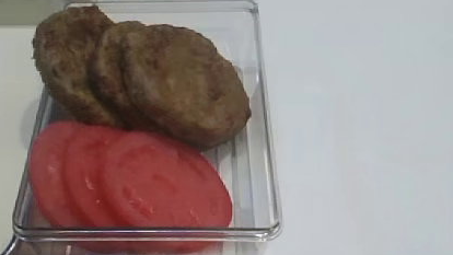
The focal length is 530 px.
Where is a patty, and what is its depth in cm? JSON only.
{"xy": [184, 87], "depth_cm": 32.1}
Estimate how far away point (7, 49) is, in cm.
42.2
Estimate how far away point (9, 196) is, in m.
0.337
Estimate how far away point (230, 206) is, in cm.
30.9
